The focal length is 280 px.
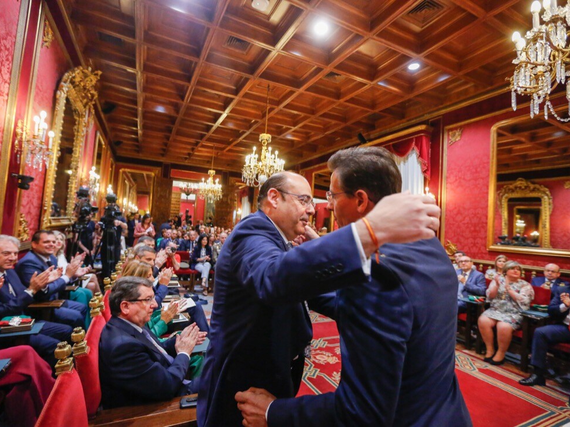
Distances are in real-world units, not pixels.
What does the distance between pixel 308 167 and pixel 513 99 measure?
712cm

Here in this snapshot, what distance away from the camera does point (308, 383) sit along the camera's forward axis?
2.82 meters

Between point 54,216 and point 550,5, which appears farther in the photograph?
point 54,216

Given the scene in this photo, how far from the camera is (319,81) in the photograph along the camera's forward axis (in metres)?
5.54

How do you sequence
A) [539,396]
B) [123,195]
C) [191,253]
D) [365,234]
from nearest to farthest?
[365,234] < [539,396] < [191,253] < [123,195]

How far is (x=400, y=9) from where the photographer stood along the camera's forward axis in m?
3.42

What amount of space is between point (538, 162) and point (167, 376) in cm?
710

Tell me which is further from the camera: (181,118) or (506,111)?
(181,118)

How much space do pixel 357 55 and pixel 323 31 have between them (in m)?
0.91

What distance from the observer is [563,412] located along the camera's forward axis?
2.63 metres

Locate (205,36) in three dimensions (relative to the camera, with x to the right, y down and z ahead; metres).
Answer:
(-1.19, -2.63, 4.16)

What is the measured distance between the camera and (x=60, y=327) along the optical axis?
2542 millimetres

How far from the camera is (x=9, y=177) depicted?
9.08ft

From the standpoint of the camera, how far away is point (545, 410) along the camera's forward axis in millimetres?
2642

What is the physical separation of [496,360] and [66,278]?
5197 mm

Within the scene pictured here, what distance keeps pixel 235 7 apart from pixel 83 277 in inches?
174

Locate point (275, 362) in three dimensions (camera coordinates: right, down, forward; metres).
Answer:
(-0.03, 0.45, 0.86)

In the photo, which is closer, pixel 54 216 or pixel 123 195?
pixel 54 216

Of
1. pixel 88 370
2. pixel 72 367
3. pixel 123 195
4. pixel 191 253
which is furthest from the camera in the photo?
pixel 123 195

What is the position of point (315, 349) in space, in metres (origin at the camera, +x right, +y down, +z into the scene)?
(0.39, 1.75, 3.63)

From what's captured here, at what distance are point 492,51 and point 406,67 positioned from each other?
1.14 metres

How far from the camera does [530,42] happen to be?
2615 millimetres

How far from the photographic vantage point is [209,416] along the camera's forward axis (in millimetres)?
872
